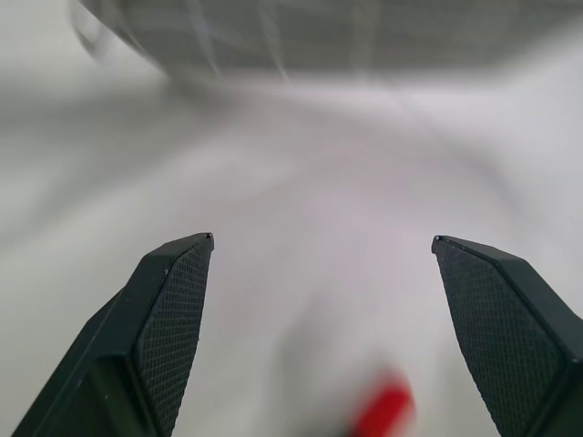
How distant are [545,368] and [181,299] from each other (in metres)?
0.068

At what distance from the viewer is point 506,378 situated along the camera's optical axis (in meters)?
0.068

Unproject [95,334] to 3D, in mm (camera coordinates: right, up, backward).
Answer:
(-32, -20, -60)

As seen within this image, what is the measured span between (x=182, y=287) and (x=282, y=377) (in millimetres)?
86

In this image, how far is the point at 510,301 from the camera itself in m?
0.068

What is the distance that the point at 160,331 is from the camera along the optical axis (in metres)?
0.066

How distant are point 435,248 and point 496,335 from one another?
3.7 centimetres

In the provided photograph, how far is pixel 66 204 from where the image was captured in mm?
179

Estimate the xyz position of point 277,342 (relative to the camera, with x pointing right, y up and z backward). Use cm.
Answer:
(-0.4, -5.2, -14.9)

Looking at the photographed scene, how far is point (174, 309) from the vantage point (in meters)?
0.072

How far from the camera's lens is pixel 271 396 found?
139mm

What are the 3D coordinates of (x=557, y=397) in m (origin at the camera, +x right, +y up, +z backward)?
(0.044, -0.029, -0.058)

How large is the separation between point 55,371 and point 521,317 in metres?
0.080

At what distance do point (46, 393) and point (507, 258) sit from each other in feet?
0.290

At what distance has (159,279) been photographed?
69 mm

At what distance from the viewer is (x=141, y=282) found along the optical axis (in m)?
0.069

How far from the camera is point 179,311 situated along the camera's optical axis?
0.075m
